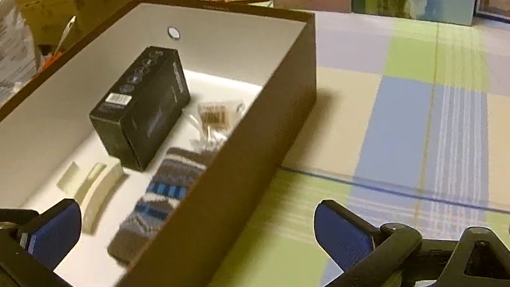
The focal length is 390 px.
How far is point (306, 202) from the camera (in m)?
0.348
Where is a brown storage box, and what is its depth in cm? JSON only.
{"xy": [13, 158], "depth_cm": 38.6}
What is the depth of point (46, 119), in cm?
41.7
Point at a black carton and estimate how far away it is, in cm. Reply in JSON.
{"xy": [142, 106], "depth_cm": 39.9}
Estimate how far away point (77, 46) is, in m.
0.433
